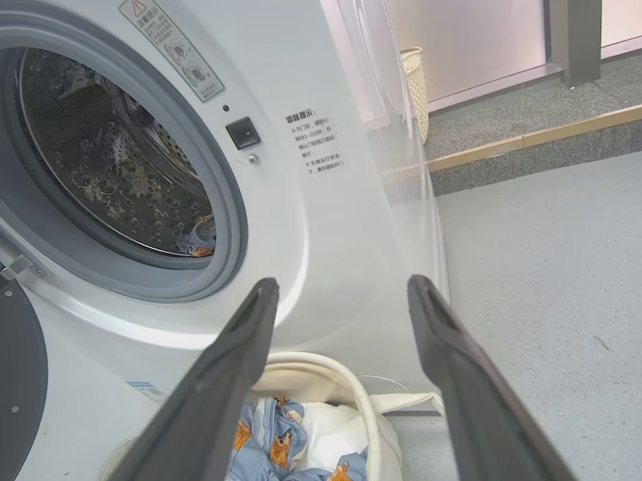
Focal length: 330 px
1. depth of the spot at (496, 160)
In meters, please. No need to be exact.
Approximately 0.86 m
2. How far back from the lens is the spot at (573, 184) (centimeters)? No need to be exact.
Approximately 78 cm
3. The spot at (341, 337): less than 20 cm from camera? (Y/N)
N
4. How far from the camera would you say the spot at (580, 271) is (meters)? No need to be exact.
Approximately 0.60 m
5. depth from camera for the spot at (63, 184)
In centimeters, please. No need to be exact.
Approximately 48 cm
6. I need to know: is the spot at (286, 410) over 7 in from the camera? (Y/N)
Y
